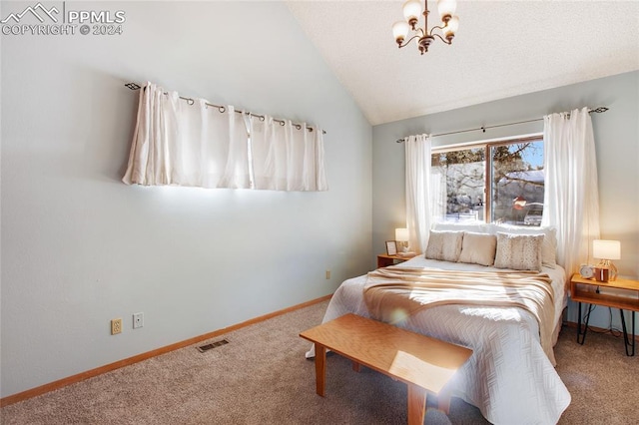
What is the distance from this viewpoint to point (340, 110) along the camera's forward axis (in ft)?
13.9

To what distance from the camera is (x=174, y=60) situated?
2.65 m

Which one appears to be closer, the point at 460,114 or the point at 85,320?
the point at 85,320

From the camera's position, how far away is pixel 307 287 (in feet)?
12.4

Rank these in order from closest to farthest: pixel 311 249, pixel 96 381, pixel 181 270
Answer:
pixel 96 381 → pixel 181 270 → pixel 311 249

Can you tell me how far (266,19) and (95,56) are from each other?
174cm

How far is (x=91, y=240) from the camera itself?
7.38ft

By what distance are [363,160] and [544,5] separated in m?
2.55

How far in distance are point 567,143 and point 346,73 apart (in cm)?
256

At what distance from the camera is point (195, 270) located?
281 centimetres

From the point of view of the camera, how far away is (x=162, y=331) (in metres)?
2.62

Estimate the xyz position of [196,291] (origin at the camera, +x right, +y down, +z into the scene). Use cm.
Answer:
(-111, 71, 282)

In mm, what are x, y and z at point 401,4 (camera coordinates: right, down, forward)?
(792, -2002, 3014)

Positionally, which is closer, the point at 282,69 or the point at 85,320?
the point at 85,320

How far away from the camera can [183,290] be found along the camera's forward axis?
274cm

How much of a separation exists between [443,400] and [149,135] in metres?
2.67

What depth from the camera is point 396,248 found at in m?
4.20

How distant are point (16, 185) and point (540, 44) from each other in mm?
4307

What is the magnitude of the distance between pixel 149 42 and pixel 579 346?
4374 mm

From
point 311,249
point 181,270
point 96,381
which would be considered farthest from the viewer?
point 311,249

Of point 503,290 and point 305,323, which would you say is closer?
point 503,290

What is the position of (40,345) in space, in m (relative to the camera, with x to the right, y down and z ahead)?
(-1.83, 0.88, 2.06)

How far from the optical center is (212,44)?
9.48 ft
